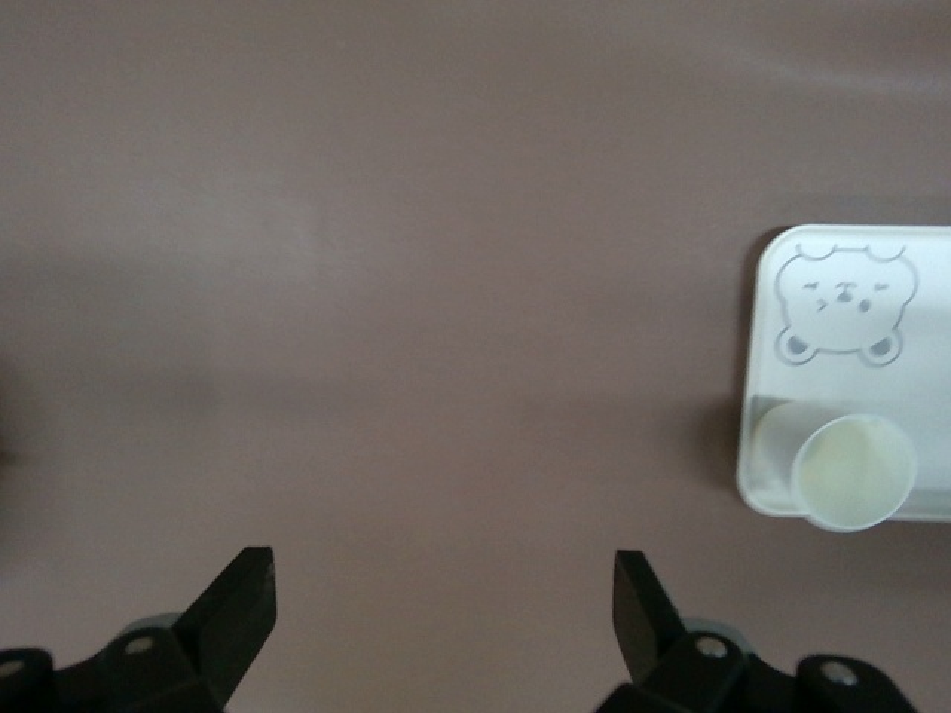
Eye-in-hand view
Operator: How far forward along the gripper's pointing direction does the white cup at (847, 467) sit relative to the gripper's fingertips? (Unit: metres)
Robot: 0.216 metres
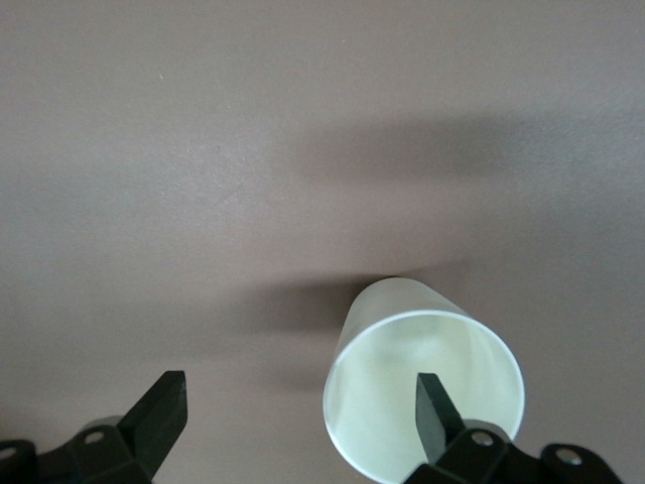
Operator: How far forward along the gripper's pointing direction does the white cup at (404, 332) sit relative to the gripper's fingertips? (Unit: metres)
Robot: 0.065 metres
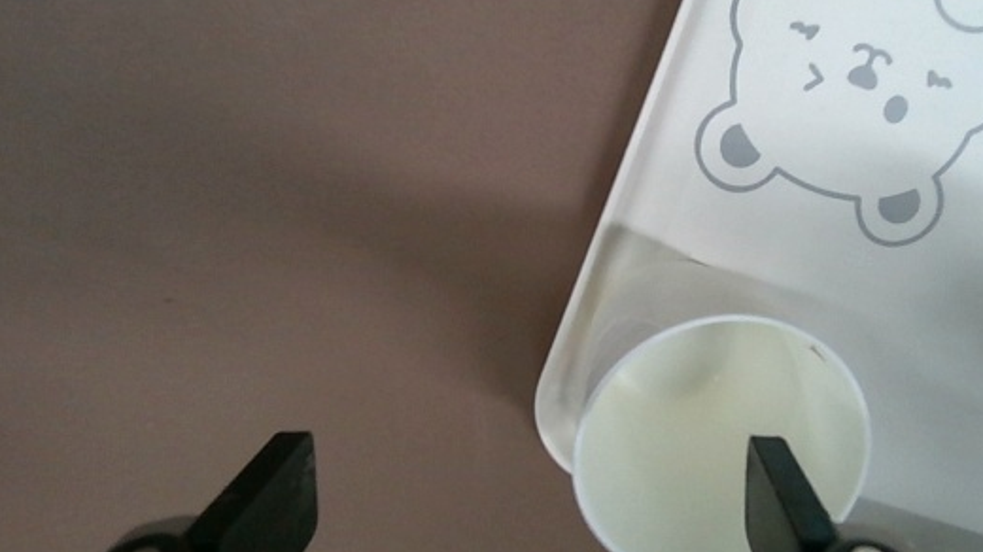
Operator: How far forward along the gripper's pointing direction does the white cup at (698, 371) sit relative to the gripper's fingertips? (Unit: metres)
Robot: 0.098 metres
